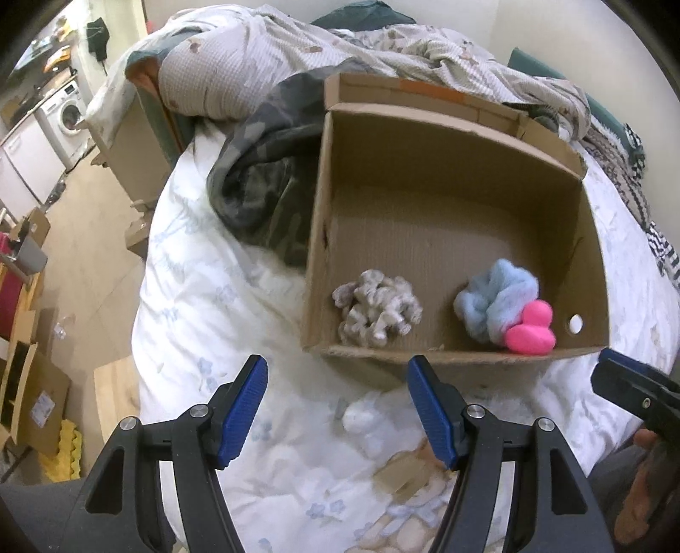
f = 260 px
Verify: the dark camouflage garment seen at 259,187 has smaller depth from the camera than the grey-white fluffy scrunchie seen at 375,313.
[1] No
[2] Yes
[1] No
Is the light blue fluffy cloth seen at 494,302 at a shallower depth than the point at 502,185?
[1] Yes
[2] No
[1] Yes
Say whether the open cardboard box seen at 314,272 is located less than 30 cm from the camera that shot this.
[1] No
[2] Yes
[2] Yes
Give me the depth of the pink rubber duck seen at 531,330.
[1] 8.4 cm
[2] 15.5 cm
[2] 15.5 cm
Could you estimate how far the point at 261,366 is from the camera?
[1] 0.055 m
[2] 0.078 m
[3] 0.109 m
[3] 0.109 m
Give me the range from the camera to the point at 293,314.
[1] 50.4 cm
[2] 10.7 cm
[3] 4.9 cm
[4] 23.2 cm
[4] 23.2 cm
